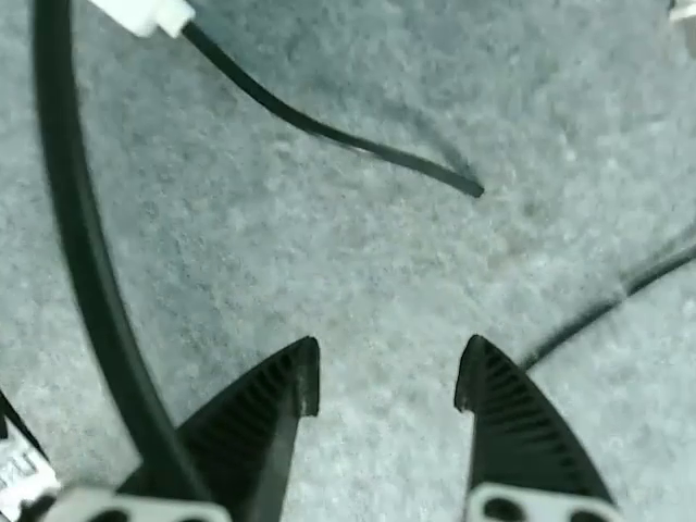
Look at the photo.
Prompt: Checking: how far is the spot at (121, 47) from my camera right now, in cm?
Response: 17.3 cm

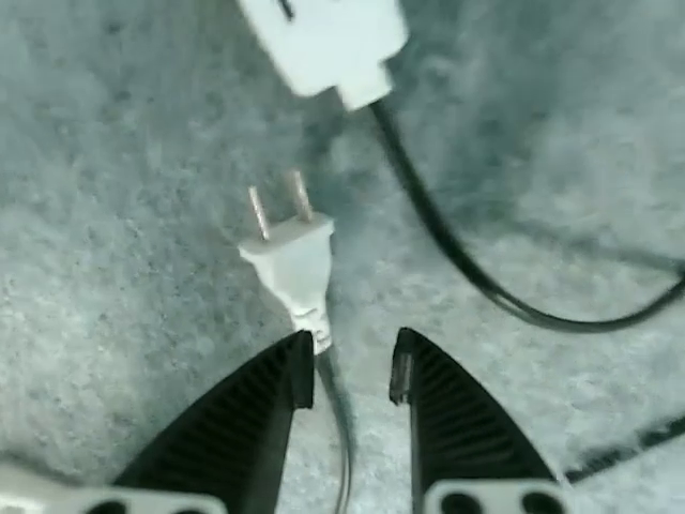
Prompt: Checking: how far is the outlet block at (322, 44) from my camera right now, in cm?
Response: 10.0 cm

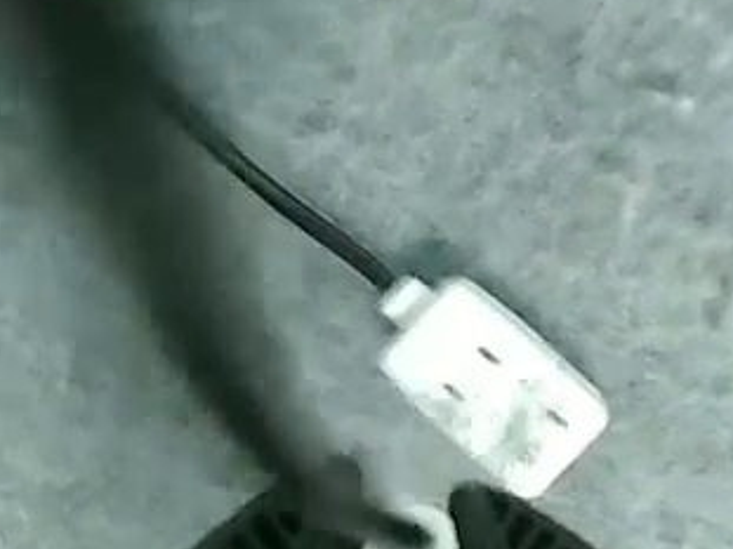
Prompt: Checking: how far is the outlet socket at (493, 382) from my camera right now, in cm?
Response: 25.0 cm

